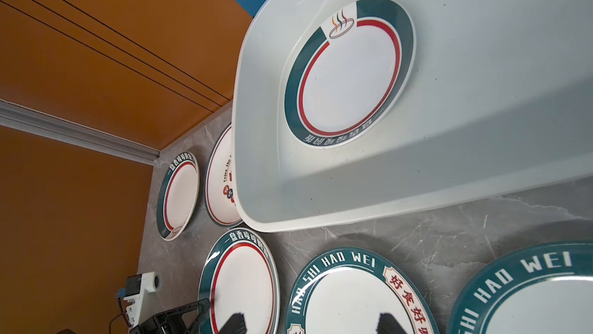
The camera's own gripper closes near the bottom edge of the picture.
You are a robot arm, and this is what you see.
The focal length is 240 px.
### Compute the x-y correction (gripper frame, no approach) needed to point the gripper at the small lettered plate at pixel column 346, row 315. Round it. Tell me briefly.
Move 2in right and 6in down.

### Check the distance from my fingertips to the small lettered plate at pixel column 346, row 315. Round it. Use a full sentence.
From the end effector fingertips to the small lettered plate at pixel column 346, row 315 it is 8in.

